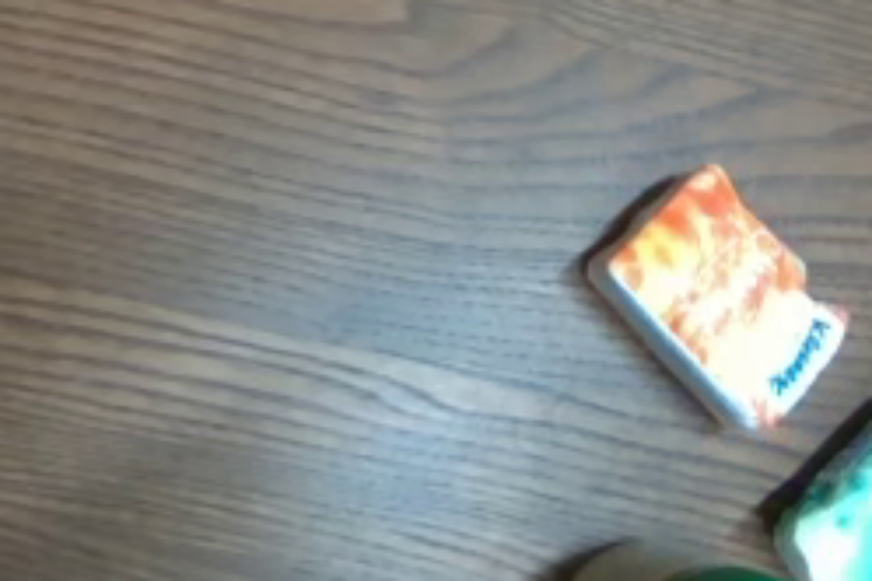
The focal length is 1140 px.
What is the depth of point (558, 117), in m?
0.398
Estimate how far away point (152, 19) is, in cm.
38.3
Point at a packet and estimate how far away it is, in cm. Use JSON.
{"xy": [702, 281], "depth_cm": 36.5}
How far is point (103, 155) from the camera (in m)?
0.374
